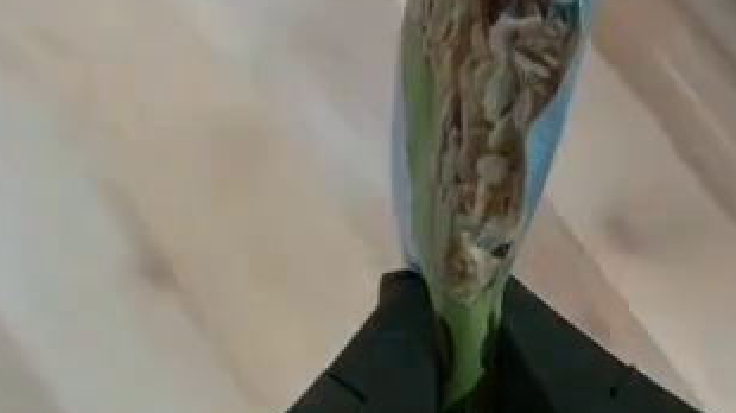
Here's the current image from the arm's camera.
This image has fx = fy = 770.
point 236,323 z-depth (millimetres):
201
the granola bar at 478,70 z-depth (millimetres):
82
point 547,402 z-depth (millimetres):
70
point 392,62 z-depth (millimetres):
191
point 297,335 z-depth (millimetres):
199
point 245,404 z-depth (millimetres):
202
